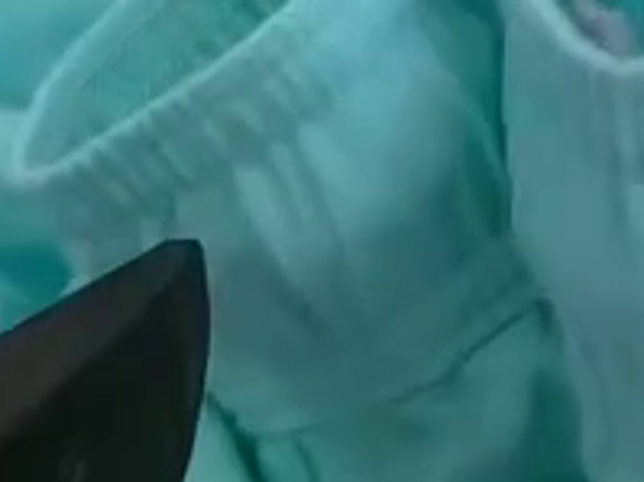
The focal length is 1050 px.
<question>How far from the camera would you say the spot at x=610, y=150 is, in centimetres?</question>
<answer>It's about 10.4 centimetres away.</answer>
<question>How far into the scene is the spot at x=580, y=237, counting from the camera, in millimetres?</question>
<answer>That's 112 millimetres.</answer>
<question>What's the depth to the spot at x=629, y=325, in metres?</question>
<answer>About 0.113 metres from the camera.</answer>
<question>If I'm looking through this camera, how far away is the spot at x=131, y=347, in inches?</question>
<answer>3.6 inches from the camera.</answer>
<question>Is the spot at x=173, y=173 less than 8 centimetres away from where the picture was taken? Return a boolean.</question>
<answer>False</answer>
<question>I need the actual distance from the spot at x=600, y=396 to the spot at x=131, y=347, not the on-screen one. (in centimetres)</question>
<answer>~5.7 centimetres</answer>
